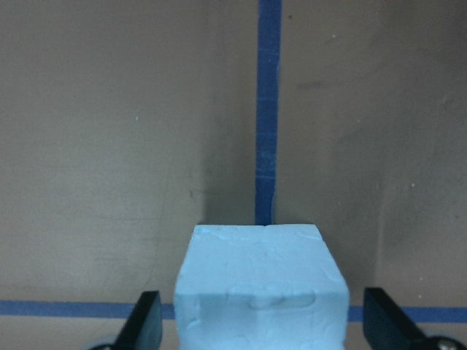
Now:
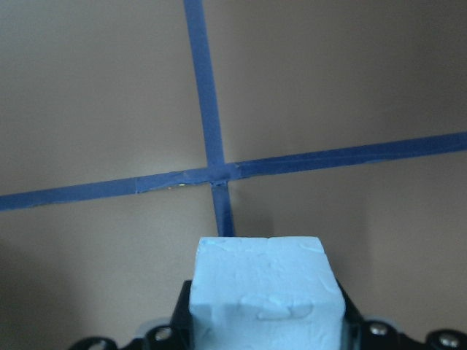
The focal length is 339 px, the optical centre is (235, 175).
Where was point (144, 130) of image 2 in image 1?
out of view
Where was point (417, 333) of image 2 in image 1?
out of view
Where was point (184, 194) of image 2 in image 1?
out of view
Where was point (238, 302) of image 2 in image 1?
moved
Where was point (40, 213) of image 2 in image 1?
out of view
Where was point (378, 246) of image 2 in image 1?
out of view
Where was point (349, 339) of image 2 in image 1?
on the gripper
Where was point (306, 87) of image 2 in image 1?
out of view
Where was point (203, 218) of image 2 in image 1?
out of view
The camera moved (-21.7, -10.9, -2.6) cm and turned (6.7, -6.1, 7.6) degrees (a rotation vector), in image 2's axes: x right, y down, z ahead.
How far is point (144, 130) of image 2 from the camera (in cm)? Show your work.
Same point in image 1: out of view, so can't triangulate
Depth ≈ 19.6 cm
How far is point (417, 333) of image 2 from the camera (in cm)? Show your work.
Same point in image 1: out of view, so can't triangulate
Depth ≈ 19.6 cm
